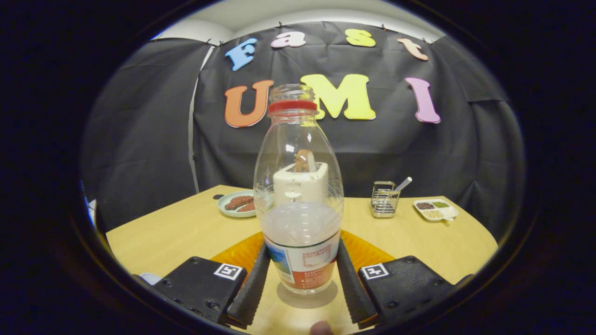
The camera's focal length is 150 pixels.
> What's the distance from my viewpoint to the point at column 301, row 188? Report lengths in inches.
Roughly 3.6 in from the viewpoint.
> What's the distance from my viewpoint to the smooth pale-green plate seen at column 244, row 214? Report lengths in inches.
Roughly 16.5 in from the viewpoint.
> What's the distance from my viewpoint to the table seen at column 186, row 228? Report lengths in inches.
Roughly 12.9 in from the viewpoint.
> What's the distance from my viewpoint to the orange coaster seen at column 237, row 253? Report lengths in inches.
Roughly 3.6 in from the viewpoint.
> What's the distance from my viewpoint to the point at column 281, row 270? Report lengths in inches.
Roughly 4.1 in from the viewpoint.
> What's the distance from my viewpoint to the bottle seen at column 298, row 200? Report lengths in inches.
Roughly 3.6 in from the viewpoint.
